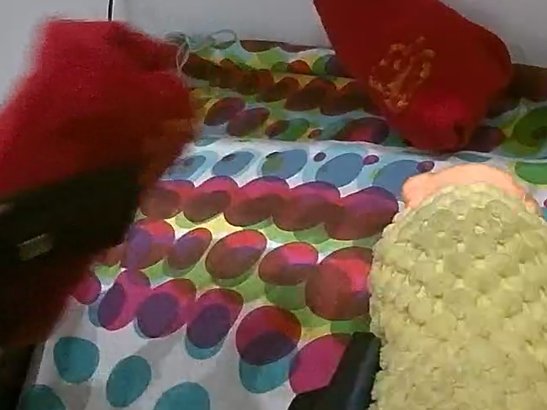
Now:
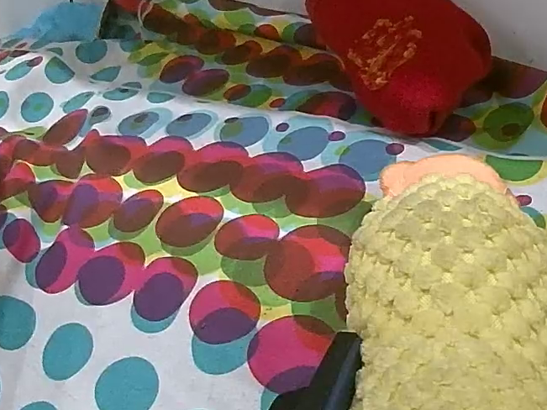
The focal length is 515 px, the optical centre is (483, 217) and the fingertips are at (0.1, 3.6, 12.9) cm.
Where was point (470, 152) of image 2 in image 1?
[498, 161]
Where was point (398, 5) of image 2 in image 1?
[411, 27]
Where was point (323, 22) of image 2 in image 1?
[344, 52]
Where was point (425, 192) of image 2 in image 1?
[440, 202]
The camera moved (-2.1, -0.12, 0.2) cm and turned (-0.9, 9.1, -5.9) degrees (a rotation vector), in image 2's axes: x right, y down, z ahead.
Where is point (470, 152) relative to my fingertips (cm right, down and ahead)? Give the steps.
Same point in image 1: (498, 161)
Lens distortion: small
Without the rotation = (498, 161) rotated by (0.9, -9.1, 5.9) degrees = (422, 150)
Shift in x = 422 - 470 = -48 px
Pixels from centre = 422 - 483 = -61 px
Depth = (focal length * move right - pixels from centre * move ahead) / shift = (515 * (-2.1) - (-61) * 0.2) / (-48) = (-1081.5 - (-12.2)) / (-48) = -1069.3 / (-48) = 22.3 cm
Right of the camera = (x - centre x) * depth / focal length = (470 - 483) * 22.3 / 515 = -0.6 cm
Down from the camera = (y - centre y) * depth / focal length = (152 - 217) * 22.3 / 515 = -2.8 cm
From the fingertips = (right, down, depth) - fingertips = (-0.6, -2.8, 22.3) - (0.1, 3.6, 12.9) = (-0.7, -6.4, 9.4) cm
Between the fingers? no
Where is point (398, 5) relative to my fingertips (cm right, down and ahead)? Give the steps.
Same point in image 1: (411, 27)
Lens distortion: large, but it mostly cancels out here
Without the rotation = (411, 27) rotated by (0.9, -9.1, 5.9) degrees = (346, 0)
Shift in x = 346 - 398 = -52 px
Pixels from centre = 346 - 483 = -137 px
Depth = (focal length * move right - pixels from centre * move ahead) / shift = (515 * (-2.1) - (-137) * 0.2) / (-52) = (-1081.5 - (-27.4)) / (-52) = -1054.1 / (-52) = 20.3 cm
Right of the camera: about -3.6 cm
Down from the camera: about -8.9 cm
From the fingertips = (right, down, depth) - fingertips = (-3.6, -8.9, 20.3) - (0.1, 3.6, 12.9) = (-3.7, -12.5, 7.4) cm
Between the fingers? no
